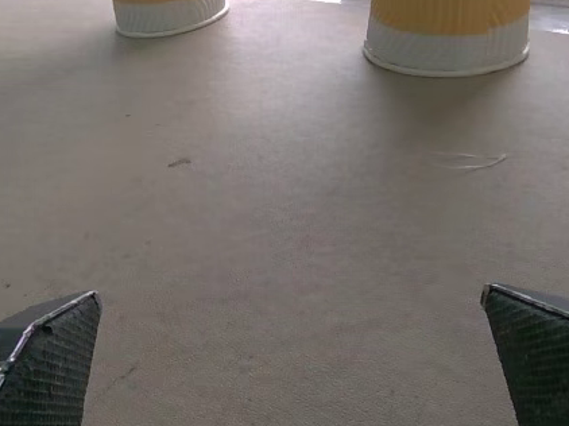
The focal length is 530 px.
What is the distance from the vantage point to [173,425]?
0.117 metres

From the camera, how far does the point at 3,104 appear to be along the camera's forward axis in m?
0.268

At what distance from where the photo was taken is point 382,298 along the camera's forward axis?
0.462 ft

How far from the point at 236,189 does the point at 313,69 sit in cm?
9.5

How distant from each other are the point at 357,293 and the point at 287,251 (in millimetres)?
26

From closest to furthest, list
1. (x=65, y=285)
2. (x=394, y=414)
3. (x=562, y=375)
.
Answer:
(x=562, y=375)
(x=394, y=414)
(x=65, y=285)

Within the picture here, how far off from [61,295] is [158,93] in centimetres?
12.9

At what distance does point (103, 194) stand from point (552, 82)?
0.180 metres

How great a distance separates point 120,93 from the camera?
0.847 ft

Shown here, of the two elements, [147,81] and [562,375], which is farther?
[147,81]

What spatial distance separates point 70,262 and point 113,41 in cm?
20.3

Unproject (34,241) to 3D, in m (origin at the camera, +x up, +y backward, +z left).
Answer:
(-0.010, -0.172, 0.083)

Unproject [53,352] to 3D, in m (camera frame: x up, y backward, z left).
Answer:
(-0.021, -0.077, 0.035)

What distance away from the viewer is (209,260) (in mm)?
158

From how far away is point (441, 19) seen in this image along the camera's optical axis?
0.752 ft

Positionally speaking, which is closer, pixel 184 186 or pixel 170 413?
pixel 170 413

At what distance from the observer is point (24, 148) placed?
8.88 inches

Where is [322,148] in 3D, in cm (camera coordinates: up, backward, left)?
(2.3, -20.0, -1.4)

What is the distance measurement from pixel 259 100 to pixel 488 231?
0.117 meters

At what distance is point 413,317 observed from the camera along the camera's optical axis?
135 mm

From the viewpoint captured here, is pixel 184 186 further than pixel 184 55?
No

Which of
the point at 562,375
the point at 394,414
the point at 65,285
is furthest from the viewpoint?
the point at 65,285

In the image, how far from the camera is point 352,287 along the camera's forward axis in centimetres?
14.5
